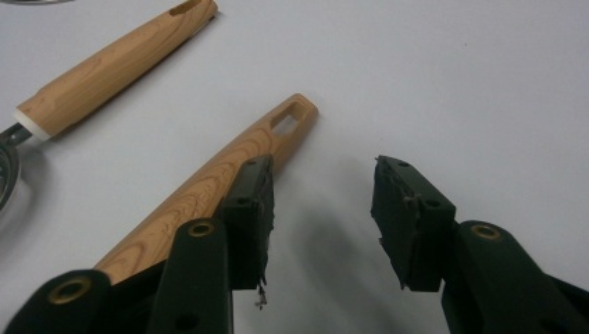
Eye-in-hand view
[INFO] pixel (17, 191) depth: 0.139 m.
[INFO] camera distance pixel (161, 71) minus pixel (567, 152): 0.033 m.
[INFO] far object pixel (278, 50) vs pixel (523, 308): Pixel (278, 50).
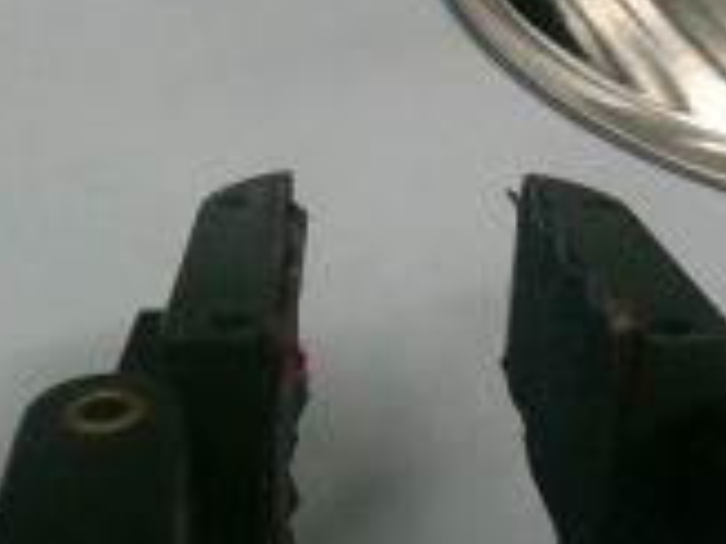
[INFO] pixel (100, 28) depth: 0.172 m.
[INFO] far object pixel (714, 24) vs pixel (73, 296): Pixel (714, 24).
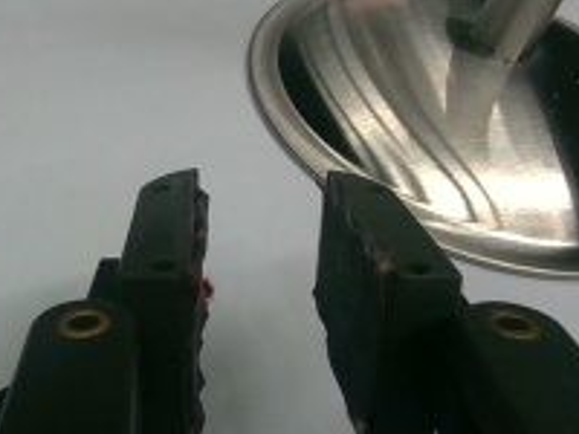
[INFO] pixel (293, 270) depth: 0.149 m.
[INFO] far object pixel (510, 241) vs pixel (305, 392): Pixel (510, 241).
